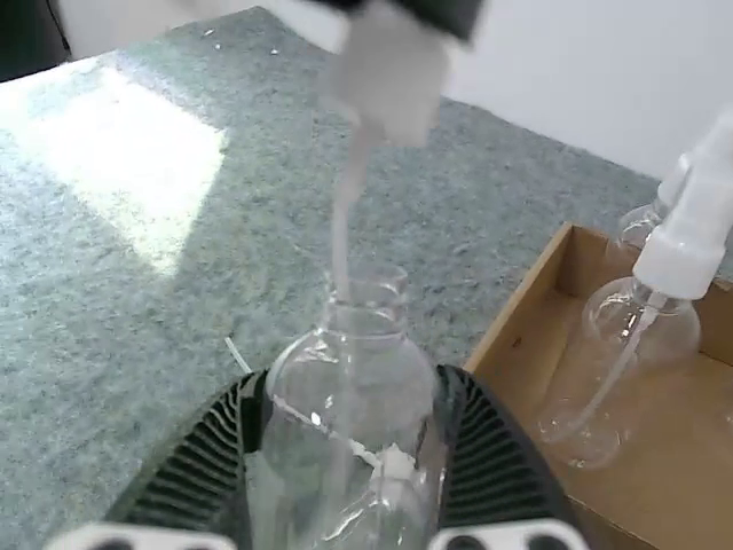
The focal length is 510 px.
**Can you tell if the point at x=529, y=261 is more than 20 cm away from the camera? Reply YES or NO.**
YES

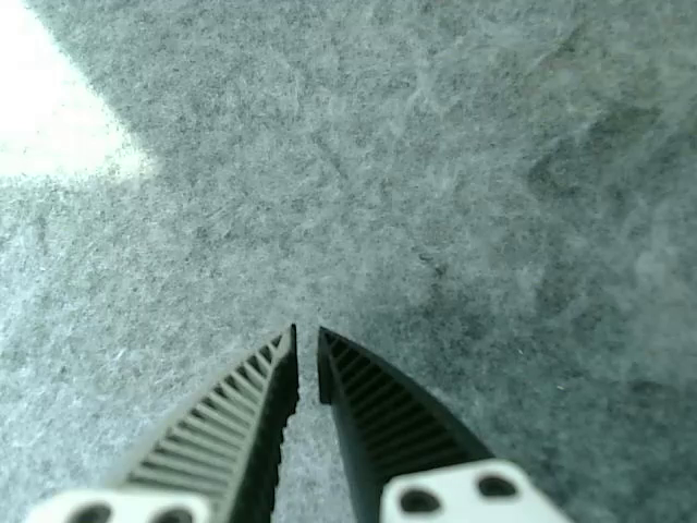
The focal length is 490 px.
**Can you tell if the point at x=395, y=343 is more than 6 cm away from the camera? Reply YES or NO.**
YES

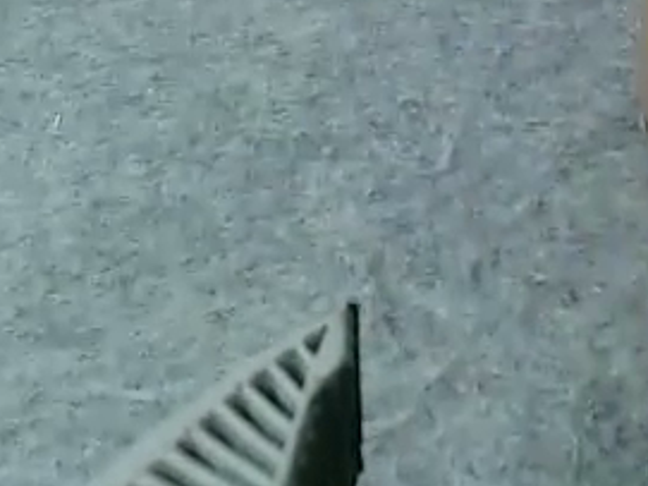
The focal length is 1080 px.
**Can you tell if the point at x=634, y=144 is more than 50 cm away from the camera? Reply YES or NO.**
NO

